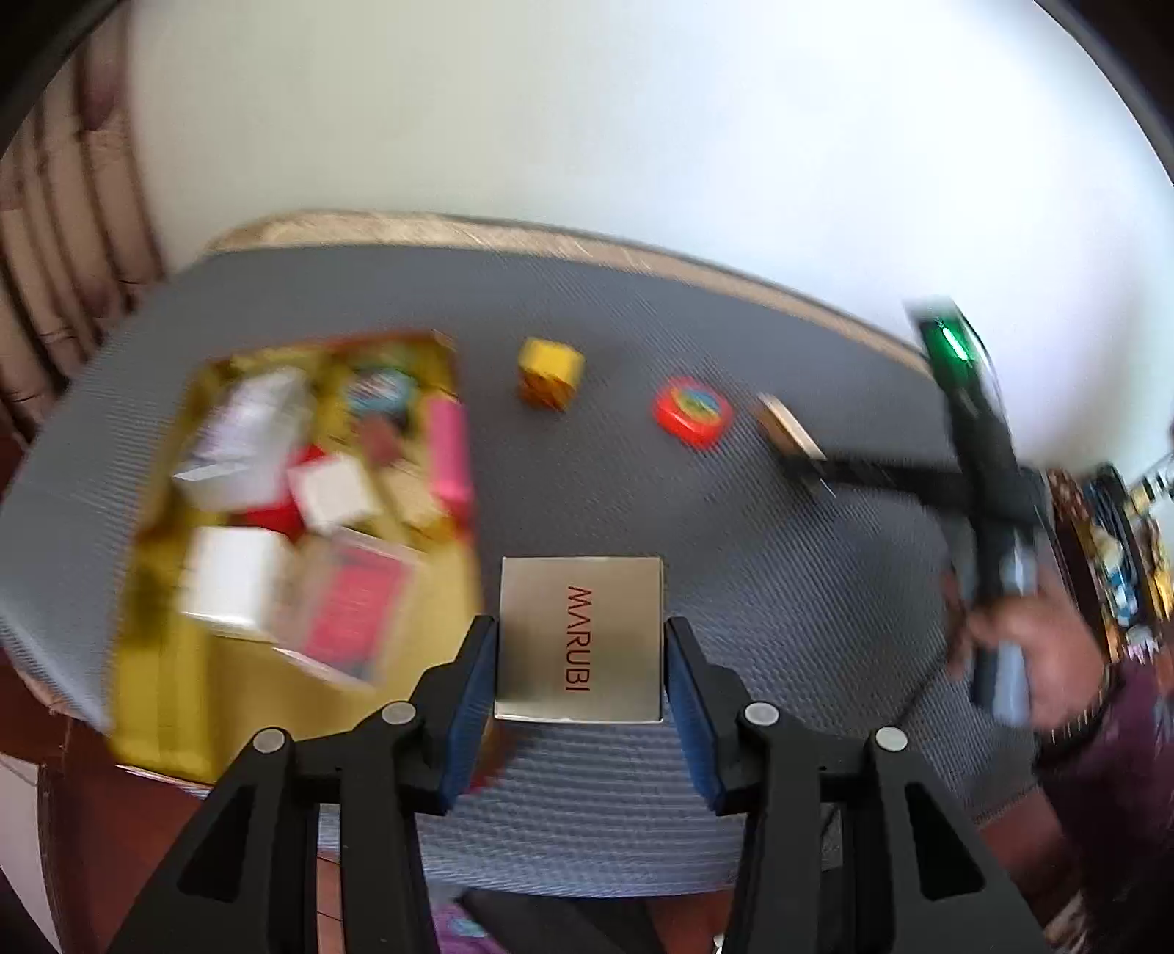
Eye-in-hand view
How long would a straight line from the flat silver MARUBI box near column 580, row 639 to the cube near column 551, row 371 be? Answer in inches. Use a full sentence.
As the crow flies, the flat silver MARUBI box near column 580, row 639 to the cube near column 551, row 371 is 7.9in.
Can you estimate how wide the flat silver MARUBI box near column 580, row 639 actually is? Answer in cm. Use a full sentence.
The flat silver MARUBI box near column 580, row 639 is approximately 4.2cm in width.
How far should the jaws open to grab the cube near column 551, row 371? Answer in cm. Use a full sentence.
The real-world width of the cube near column 551, row 371 is close to 3.9cm.
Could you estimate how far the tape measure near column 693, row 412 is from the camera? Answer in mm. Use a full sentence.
Seen from the camera, the tape measure near column 693, row 412 lies at a depth of 290mm.
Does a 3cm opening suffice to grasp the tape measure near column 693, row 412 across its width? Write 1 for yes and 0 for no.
0
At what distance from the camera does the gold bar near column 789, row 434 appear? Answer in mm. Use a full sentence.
The gold bar near column 789, row 434 sits 285mm from the camera.
